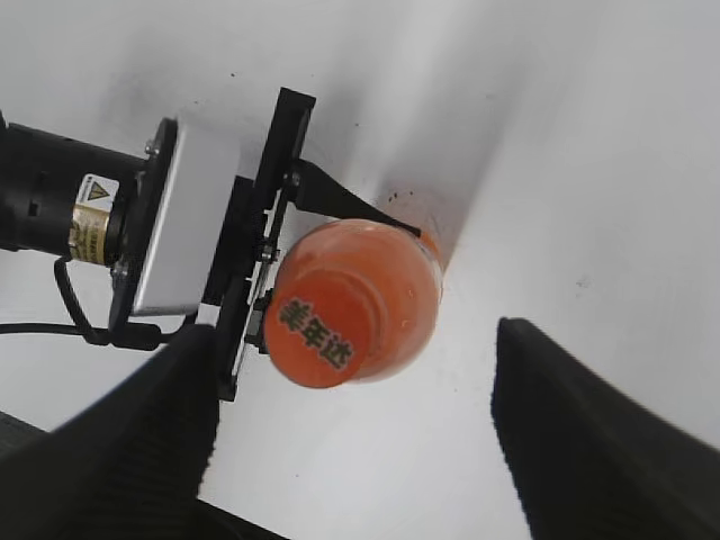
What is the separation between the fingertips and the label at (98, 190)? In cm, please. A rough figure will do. Close to 18 cm.
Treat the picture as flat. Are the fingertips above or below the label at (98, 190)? In the picture, the fingertips are below the label at (98, 190).
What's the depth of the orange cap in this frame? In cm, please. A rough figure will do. 14 cm or so.
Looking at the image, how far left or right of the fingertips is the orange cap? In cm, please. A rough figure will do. It comes to 1 cm to the left.
